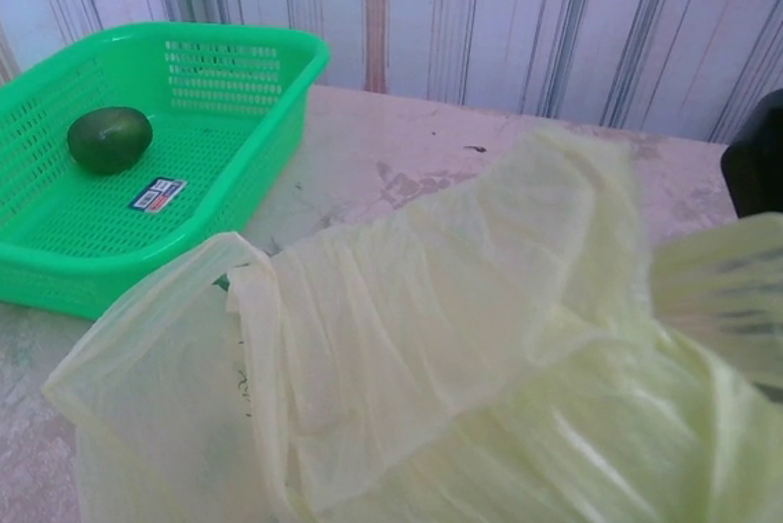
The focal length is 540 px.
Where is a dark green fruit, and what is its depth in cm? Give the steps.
Position in the image: (108, 140)
Edge pixels: (70, 153), (151, 126)
Size in pixels = √((151 − 70)² + (153 − 126)²) = 85 px
Real size ≈ 8.1 cm
Distance from the camera = focal length × real size ÷ size in pixels = 540 × 8.1 ÷ 85 = 51.5 cm
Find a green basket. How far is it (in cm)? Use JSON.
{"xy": [32, 231], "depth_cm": 48.2}
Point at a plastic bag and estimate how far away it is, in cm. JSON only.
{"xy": [476, 420], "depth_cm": 7.8}
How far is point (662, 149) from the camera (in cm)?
54.1
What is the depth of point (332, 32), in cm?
68.7
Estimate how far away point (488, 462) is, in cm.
7.5
